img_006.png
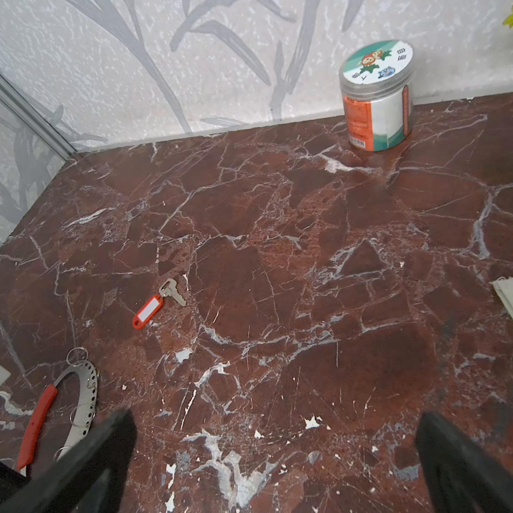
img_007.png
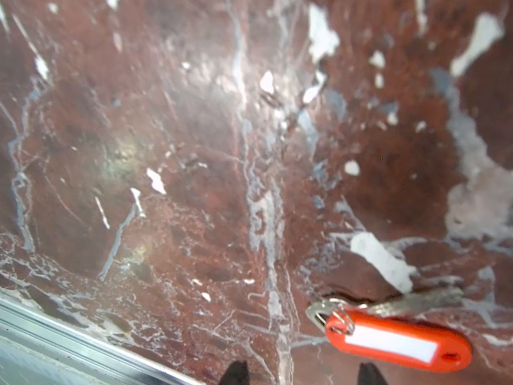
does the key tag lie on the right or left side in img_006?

Left

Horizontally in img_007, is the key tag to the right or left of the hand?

Right

